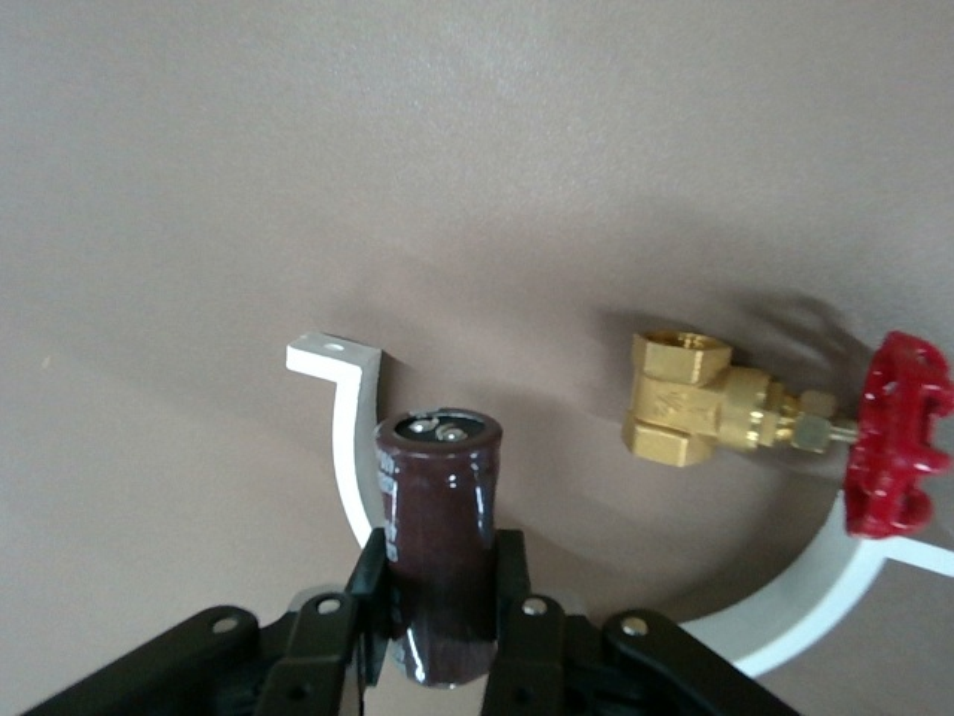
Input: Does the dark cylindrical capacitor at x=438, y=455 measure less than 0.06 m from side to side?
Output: yes
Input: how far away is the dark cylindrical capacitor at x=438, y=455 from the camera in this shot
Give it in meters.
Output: 0.129 m
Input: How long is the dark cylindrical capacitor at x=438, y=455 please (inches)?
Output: 2.7 in
